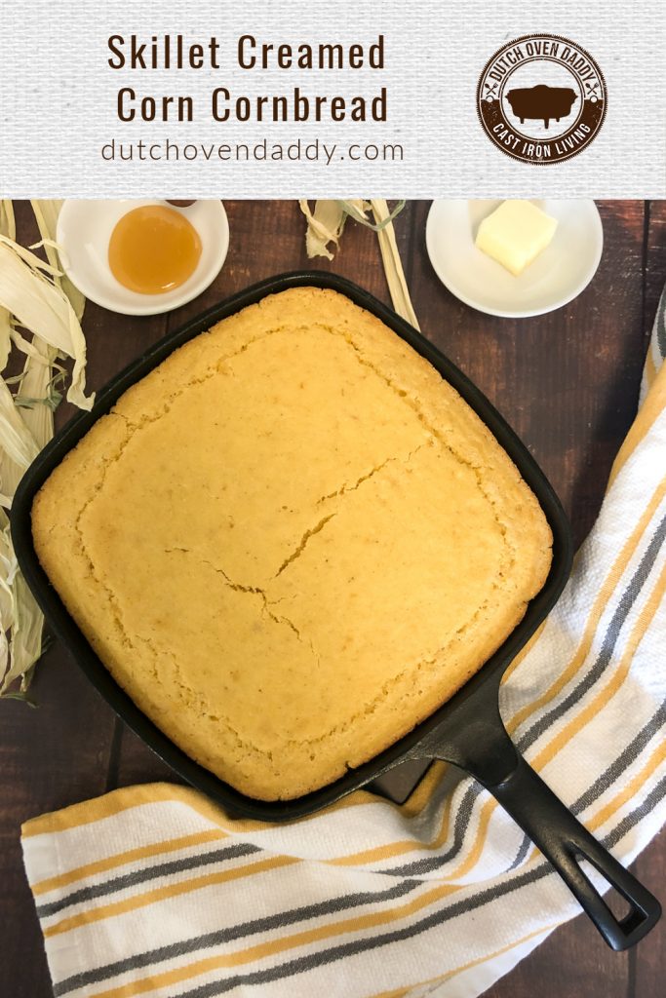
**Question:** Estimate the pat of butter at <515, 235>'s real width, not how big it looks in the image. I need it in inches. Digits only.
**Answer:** 1.6

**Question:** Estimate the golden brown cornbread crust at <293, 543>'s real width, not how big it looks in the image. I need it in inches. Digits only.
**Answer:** 9.8

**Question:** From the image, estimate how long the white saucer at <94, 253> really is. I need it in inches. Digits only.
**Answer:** 3.9

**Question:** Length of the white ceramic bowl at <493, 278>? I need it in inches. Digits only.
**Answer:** 4.1

